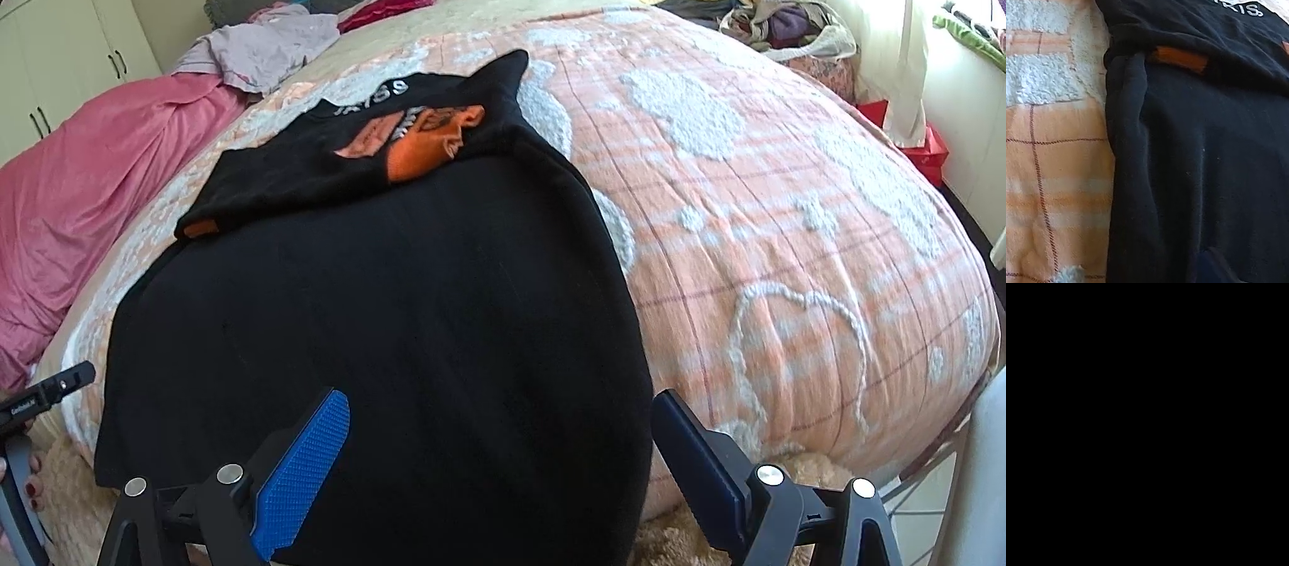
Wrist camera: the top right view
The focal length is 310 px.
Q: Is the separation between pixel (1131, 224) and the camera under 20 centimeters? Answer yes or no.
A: Yes.
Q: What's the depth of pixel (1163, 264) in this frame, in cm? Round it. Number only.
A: 14
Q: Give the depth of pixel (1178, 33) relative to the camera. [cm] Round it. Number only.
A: 24
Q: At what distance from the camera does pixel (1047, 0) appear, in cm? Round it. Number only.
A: 29
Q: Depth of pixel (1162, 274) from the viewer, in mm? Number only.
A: 133
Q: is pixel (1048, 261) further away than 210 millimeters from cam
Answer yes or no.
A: No.
